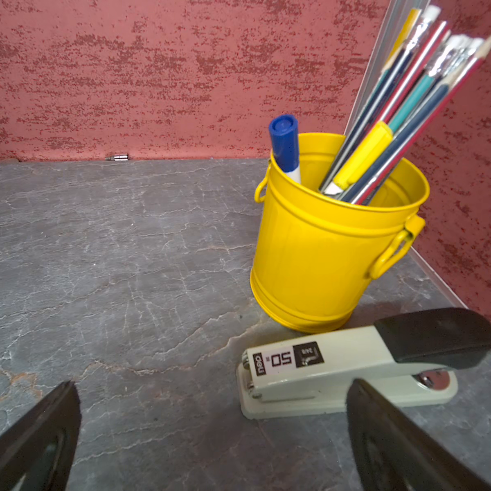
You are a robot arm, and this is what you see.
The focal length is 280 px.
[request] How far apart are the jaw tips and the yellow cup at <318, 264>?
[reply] 11.5 cm
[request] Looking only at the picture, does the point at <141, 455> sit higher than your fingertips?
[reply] No
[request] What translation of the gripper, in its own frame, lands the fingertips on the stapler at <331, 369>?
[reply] Right 7.0 cm / down 4.6 cm / forward 5.0 cm
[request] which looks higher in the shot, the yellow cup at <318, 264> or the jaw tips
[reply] The yellow cup at <318, 264>
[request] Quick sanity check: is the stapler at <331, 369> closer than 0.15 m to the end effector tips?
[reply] Yes
